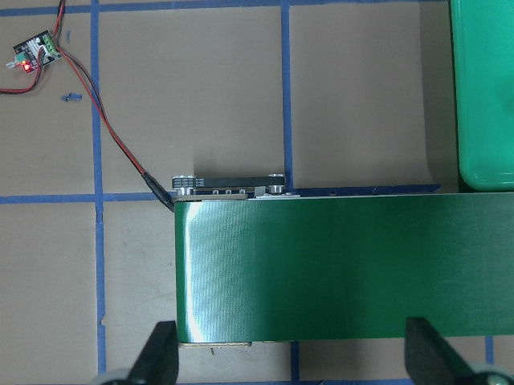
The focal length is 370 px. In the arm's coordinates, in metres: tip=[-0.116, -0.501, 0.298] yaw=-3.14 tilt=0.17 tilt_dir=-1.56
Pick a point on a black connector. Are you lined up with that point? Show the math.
Black connector: at (157, 190)
Spot straight below the gripper: (273, 260)
Error right in the image ~ -0.140 m
Error up in the image ~ 0.080 m
Image right, in the arm's axes = (cos(yaw), sin(yaw)) = (cos(-3.14), sin(-3.14)) = (-1.000, -0.002)
Image up, in the arm's axes = (-sin(yaw), cos(yaw)) = (0.002, -1.000)
Move = error right * image right + error up * image up = -0.140 * (-1.000, -0.002) + 0.080 * (0.002, -1.000) = (0.140, -0.080) m
Target = tip + move = (-0.116, -0.501) + (0.140, -0.080) = (0.024, -0.581) m
Distance to move = sqrt(0.140**2 + (-0.080)**2) = 0.161 m
Lined up (within 0.02 m)? 0.161 >= 0.02, so no
